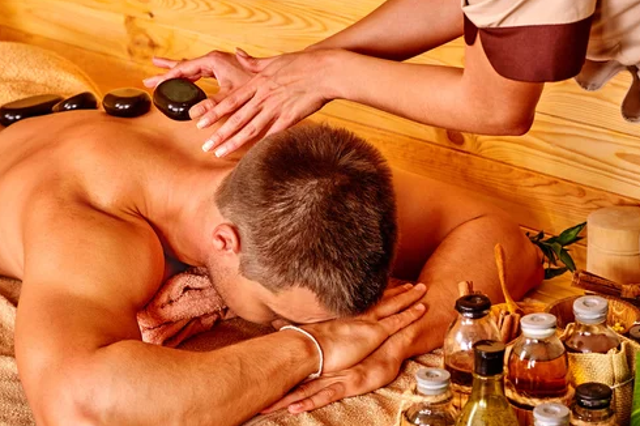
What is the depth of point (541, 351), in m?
1.439
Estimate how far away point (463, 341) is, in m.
1.561
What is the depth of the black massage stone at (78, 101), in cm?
241.8
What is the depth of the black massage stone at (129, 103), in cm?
228.9
